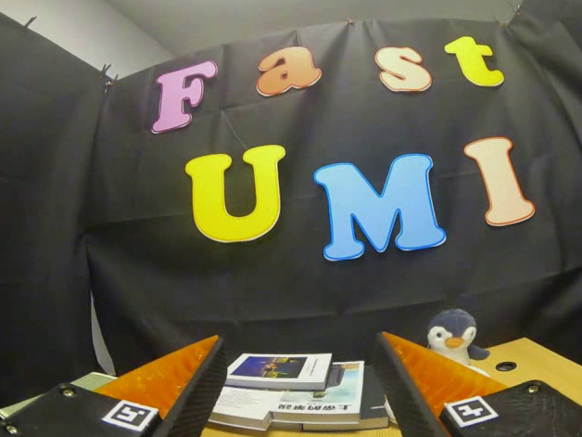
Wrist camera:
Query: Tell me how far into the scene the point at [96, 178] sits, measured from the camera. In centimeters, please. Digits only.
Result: 101.6
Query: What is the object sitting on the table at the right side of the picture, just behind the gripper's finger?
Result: A plush penguin
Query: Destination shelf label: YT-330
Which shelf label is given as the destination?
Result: YT-330
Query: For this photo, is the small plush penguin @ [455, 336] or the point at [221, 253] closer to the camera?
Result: small plush penguin @ [455, 336]
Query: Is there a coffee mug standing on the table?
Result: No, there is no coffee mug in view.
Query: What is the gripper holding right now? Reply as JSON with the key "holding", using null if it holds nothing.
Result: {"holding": null}
